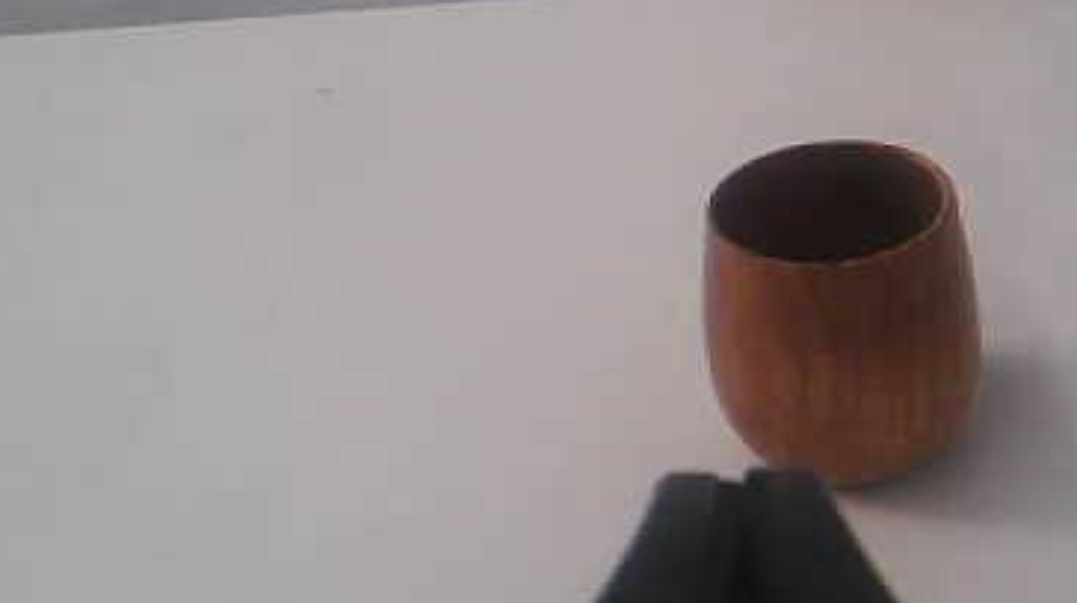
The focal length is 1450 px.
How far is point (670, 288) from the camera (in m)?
0.50
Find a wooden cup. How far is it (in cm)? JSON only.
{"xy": [841, 288], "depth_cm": 35.8}
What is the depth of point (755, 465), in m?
0.41
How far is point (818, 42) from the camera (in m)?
0.66
